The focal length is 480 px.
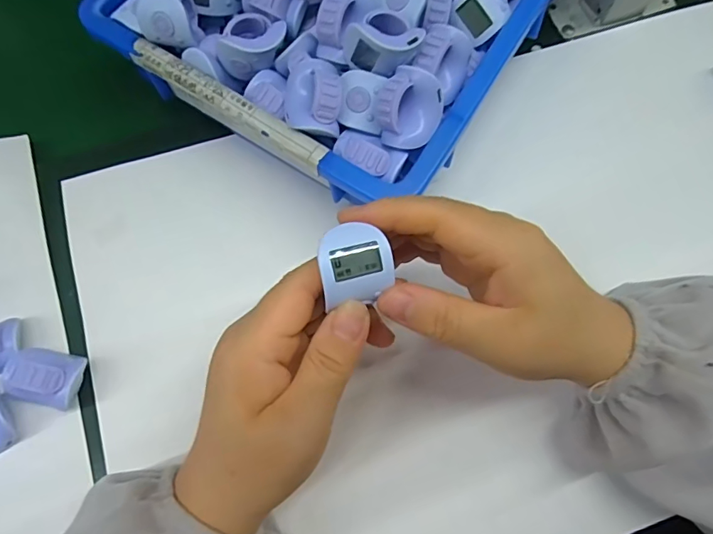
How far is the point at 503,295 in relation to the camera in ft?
0.673

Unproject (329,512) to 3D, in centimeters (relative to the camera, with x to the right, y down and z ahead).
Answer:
(-1.5, 13.4, 26.2)

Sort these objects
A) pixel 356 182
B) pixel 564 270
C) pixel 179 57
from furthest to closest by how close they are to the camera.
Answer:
pixel 179 57
pixel 356 182
pixel 564 270

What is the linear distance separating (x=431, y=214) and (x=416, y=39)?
0.360ft

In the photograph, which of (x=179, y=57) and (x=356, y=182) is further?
(x=179, y=57)

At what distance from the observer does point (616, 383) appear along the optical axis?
22.0cm

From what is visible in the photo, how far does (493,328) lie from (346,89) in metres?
0.153

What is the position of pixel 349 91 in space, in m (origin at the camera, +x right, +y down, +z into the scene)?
(-0.004, -0.097, 0.265)

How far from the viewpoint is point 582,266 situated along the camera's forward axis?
0.528 m

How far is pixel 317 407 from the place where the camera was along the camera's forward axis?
19.1cm

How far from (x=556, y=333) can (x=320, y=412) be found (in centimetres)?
10.4

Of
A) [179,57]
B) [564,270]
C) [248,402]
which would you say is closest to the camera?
[248,402]

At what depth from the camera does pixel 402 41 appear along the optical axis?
24.9cm

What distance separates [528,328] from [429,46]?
0.161 meters

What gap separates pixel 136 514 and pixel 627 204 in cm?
47.5

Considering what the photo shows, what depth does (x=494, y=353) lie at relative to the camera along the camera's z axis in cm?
20.1

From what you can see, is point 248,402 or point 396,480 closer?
point 248,402

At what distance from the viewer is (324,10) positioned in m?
0.260

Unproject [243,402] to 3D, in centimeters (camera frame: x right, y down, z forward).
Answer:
(-4.5, 5.4, 19.0)

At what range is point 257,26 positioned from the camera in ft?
0.927

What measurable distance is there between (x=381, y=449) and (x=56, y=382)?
0.182 metres

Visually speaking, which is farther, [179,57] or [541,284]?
[179,57]

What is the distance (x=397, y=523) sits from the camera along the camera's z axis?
0.871ft
